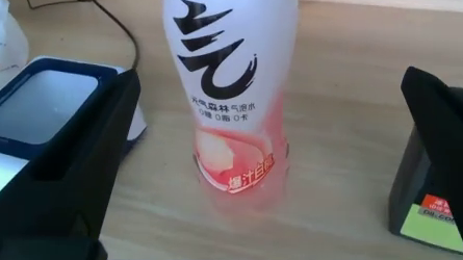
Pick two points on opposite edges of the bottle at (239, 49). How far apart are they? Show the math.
Physical span ≈ 5.9 cm
Endpoints: (171, 49), (292, 49)
Span in pixels = 292 - 171 = 121 px
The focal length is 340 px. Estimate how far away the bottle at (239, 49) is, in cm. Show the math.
Distance from the camera = focal length · physical span / span in pixels = 340 · 5.9 / 121 = 16.6 cm
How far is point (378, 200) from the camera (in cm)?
24.4
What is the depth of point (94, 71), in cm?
26.6
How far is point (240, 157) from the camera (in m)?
0.198
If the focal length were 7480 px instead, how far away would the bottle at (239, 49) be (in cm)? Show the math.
Distance from the camera = focal length · physical span / span in pixels = 7480 · 5.9 / 121 = 364.7 cm
